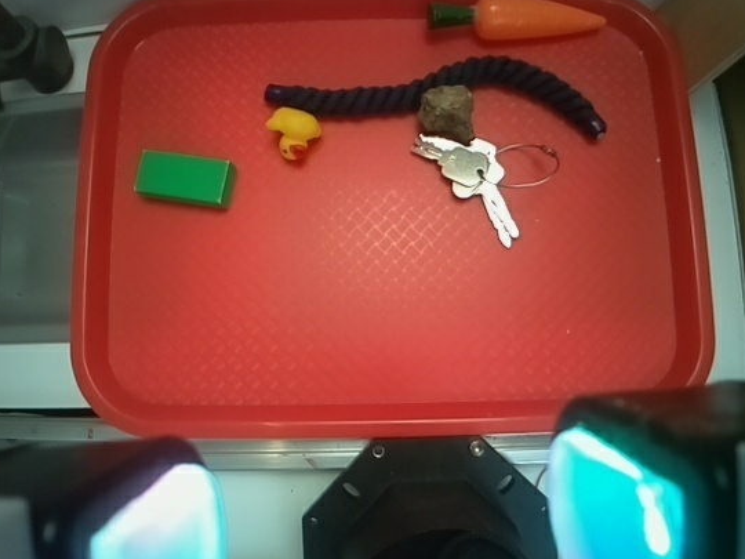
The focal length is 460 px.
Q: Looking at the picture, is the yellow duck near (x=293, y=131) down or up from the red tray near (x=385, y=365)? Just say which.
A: up
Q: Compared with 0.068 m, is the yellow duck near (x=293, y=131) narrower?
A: Yes.
